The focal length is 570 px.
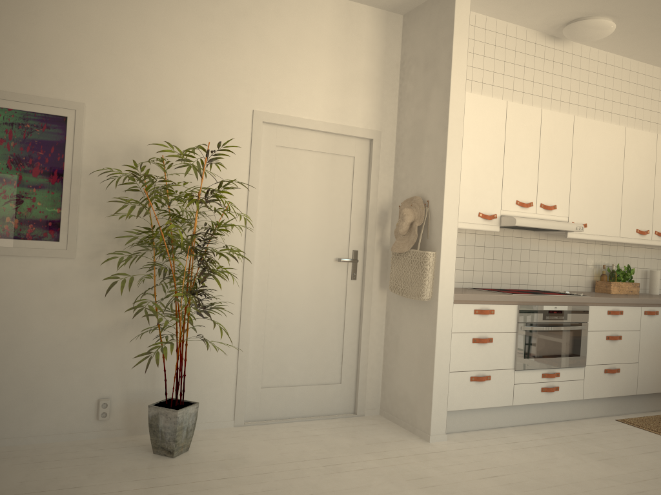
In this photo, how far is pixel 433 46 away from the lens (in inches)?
149

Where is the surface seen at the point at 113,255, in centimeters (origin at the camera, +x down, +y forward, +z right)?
(7, 332, -126)

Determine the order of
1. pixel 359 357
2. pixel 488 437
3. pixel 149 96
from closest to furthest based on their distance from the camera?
1. pixel 149 96
2. pixel 488 437
3. pixel 359 357

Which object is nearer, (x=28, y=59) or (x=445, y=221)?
(x=28, y=59)

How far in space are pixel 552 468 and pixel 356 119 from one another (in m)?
2.52

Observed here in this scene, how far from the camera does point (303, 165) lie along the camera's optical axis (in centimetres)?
387

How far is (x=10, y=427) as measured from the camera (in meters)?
3.10

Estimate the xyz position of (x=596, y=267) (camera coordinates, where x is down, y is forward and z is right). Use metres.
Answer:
(0.21, 5.08, 2.36)

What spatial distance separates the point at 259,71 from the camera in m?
3.69

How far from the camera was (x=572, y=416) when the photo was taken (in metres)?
4.27

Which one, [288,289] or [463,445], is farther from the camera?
[288,289]

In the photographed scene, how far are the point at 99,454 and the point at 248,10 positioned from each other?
2.78 meters

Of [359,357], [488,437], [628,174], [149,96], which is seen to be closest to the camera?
[149,96]

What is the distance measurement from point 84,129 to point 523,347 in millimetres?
3131

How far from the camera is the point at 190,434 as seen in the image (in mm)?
3169

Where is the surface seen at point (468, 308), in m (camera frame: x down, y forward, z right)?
(0.43, 3.76, 0.90)

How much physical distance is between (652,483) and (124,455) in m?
2.86

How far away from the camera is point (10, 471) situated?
2.77 meters

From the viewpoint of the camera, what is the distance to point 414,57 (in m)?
3.99

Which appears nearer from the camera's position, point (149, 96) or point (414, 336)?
point (149, 96)

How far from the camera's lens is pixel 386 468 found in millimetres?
3104

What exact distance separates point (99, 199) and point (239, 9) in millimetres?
1480

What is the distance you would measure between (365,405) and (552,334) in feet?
4.67
